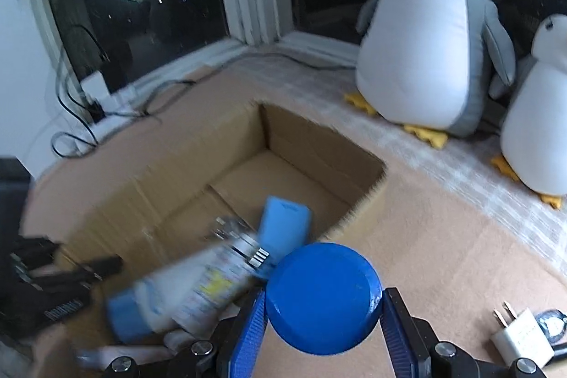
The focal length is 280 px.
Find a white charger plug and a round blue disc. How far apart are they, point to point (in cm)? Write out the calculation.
White charger plug: at (523, 331), depth ~ 16.1 cm
Round blue disc: at (321, 297), depth ~ 11.2 cm
Offset across the image ~ 15.9 cm
Depth offset = 16.1 - 11.2 = 4.9 cm
Total distance = sqrt(offset across the image**2 + depth offset**2) = sqrt(15.9**2 + 4.9**2) = 16.6 cm
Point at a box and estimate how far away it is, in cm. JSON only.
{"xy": [321, 150], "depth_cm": 25.2}
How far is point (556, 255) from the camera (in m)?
0.220
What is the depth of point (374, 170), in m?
0.214
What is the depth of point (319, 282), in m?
0.115
